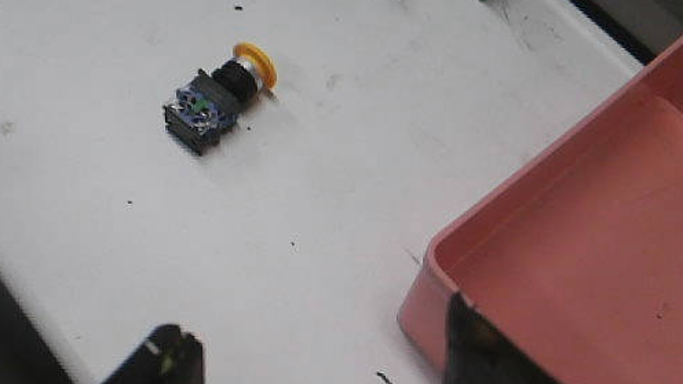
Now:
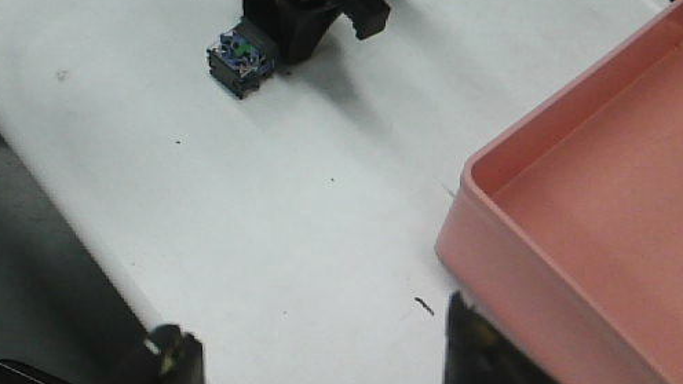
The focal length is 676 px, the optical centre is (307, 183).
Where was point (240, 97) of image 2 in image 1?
[199, 153]
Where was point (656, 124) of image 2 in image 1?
[621, 186]
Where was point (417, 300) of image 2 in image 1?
[379, 375]
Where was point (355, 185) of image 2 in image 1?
[317, 249]
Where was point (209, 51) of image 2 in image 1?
[166, 107]
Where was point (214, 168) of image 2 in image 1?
[167, 231]
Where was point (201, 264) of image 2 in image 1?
hidden
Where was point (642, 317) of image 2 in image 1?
out of view
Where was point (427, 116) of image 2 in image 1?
[391, 175]
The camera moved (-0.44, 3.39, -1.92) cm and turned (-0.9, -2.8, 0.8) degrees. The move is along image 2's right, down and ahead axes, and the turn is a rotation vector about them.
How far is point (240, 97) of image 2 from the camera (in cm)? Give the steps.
Match in image 1: (199, 153)
Lens distortion: small
Corrected for the turn = (199, 153) rotated by (0.9, 2.8, -0.8) degrees = (232, 144)
Parallax in y = 144 − 97 = 47 px
Pixels from centre = 144 − 183 = -39 px
Depth = (focal length × move down − pixels from centre × move ahead) / parallax = (676 × 3.39 − (-39) × (-1.92)) / 47 = (2291.64 − 74.88) / 47 = 2216.76 / 47 = 47.2 cm
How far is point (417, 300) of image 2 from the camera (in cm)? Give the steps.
Match in image 1: (379, 375)
Lens distortion: small
Corrected for the turn = (379, 375) rotated by (0.9, 2.8, -0.8) degrees = (415, 364)
Parallax in y = 364 − 300 = 64 px
Pixels from centre = 364 − 183 = 181 px
Depth = (focal length × move down − pixels from centre × move ahead) / parallax = (676 × 3.39 − 181 × (-1.92)) / 64 = (2291.64 − (-347.52)) / 64 = 2639.16 / 64 = 41.2 cm
